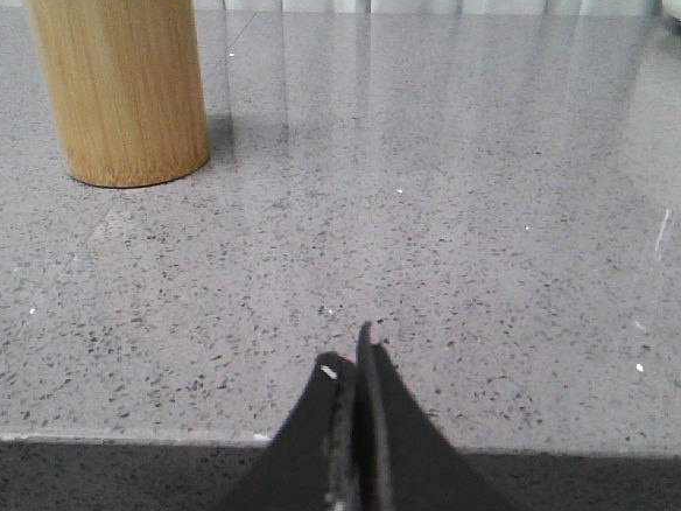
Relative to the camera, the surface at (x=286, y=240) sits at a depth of 26.9 cm.
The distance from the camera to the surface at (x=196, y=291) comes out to 23.7 cm.
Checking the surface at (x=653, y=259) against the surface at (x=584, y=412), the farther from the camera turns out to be the surface at (x=653, y=259).
